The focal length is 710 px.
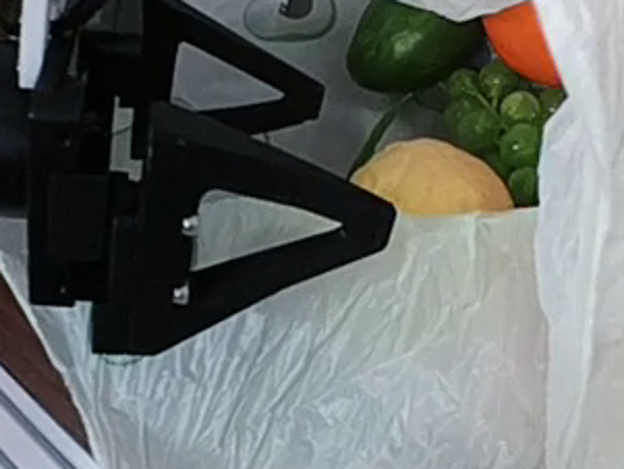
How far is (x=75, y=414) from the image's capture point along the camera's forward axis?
1.221 feet

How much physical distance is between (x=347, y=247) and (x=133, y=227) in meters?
0.064

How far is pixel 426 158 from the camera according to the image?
0.879 ft

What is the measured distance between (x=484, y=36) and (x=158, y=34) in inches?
7.16

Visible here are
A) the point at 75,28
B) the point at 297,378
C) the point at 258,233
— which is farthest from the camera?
the point at 297,378

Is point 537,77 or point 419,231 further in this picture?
point 537,77

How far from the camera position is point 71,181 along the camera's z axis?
17.0 cm

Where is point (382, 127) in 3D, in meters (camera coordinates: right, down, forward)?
(0.035, -0.053, 0.344)

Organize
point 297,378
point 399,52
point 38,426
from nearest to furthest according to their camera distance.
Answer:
1. point 297,378
2. point 399,52
3. point 38,426

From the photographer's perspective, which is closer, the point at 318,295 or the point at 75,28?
the point at 75,28

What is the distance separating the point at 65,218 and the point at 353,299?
0.103 meters

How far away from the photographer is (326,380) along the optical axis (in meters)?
0.242

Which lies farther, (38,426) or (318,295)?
(38,426)

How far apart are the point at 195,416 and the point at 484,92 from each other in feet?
0.636

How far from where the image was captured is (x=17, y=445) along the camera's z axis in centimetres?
38.0

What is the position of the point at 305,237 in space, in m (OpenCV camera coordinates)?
(-0.002, 0.001, 0.210)

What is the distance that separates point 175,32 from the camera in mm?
226

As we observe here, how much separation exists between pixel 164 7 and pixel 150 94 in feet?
0.097

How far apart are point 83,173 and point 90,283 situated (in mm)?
31

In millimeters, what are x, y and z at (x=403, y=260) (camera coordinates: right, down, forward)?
(30, 9, 232)

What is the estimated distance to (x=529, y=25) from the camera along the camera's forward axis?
27.8 centimetres

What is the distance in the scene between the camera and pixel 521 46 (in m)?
0.286

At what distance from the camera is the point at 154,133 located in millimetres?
155
